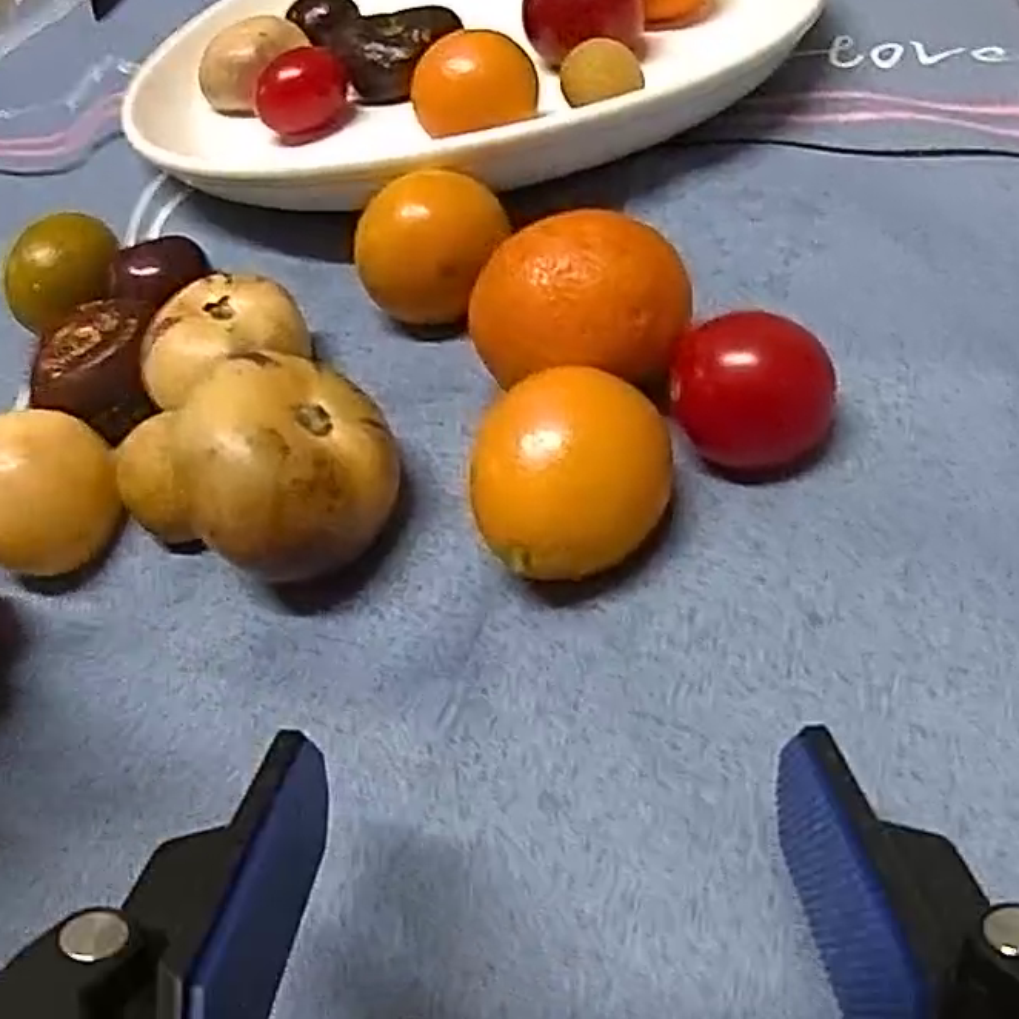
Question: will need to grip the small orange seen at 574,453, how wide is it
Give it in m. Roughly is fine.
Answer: 0.03 meters

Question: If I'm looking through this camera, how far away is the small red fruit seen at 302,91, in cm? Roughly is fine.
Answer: 28 centimeters

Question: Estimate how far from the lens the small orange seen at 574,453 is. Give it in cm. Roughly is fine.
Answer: 15 centimeters

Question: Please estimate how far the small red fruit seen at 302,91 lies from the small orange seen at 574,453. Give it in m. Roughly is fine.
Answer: 0.20 meters

